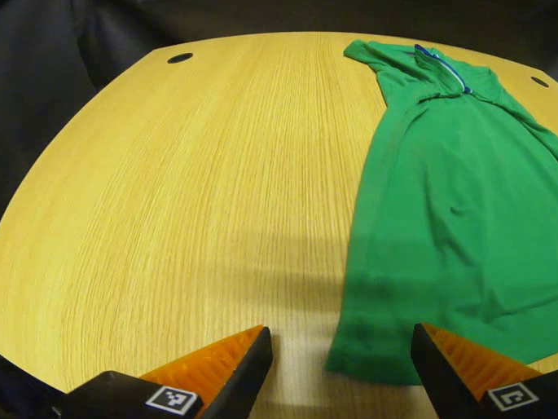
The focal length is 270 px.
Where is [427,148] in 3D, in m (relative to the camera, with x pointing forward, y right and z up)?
(0.197, 0.128, 0.062)

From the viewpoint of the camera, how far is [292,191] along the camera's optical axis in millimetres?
192

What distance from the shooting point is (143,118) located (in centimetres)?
29.0

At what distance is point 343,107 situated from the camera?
9.85 inches

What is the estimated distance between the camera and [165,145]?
246 mm

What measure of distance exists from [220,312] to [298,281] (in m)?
0.054

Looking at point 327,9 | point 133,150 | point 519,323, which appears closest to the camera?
point 519,323

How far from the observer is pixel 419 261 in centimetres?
14.5

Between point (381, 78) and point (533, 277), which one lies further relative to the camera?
point (381, 78)

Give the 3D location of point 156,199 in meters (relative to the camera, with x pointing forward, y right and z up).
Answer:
(0.206, -0.106, 0.009)

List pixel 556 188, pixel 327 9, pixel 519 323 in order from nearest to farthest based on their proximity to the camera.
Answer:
pixel 519 323, pixel 556 188, pixel 327 9

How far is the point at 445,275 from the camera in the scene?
13.6 centimetres

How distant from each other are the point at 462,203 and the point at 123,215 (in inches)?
10.96

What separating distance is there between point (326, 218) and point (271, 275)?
57 mm

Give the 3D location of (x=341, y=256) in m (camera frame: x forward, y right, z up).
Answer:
(0.158, 0.038, -0.034)

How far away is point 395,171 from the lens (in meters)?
0.188

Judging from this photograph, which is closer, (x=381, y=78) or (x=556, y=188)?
(x=556, y=188)

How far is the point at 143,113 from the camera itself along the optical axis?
0.298m

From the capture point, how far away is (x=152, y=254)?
0.581ft

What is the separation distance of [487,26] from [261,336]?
78.5 cm

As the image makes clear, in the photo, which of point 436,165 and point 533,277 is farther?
point 436,165

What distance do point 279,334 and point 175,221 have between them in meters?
0.118

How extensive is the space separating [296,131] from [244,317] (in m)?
0.181
